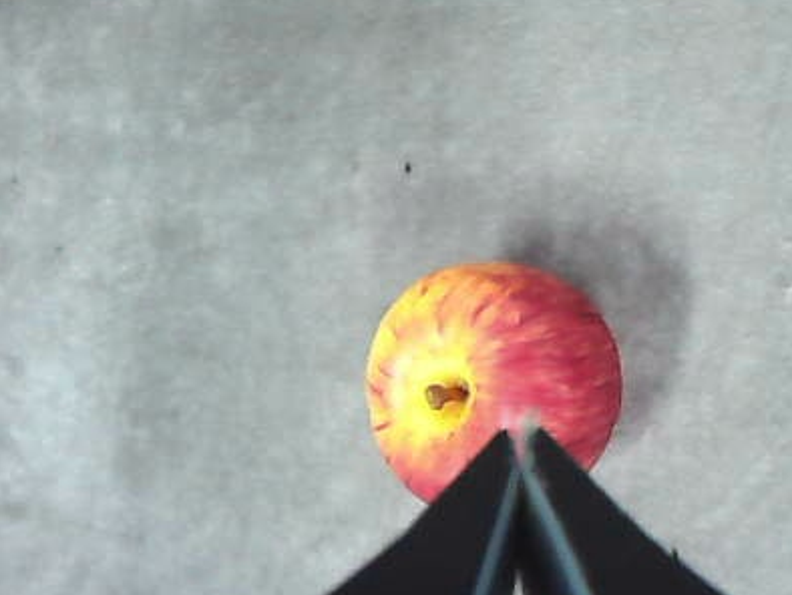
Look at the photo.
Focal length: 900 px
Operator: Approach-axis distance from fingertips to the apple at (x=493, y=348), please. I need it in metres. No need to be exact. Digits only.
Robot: 0.11
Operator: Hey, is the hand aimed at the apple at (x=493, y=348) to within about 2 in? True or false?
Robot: true
